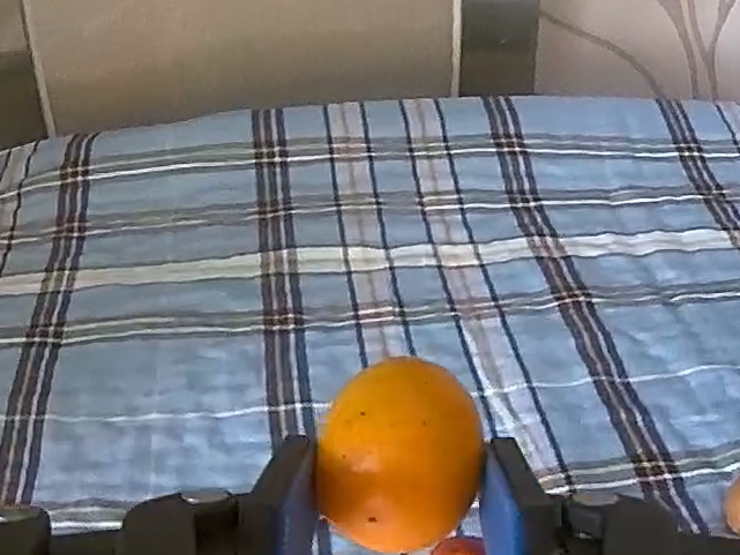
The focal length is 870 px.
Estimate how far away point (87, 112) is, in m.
0.563
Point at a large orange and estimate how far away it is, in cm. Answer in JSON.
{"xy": [400, 441], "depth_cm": 13.8}
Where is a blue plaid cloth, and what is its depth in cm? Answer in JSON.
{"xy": [181, 290], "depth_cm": 37.8}
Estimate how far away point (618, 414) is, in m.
0.317
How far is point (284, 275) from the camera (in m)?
0.389
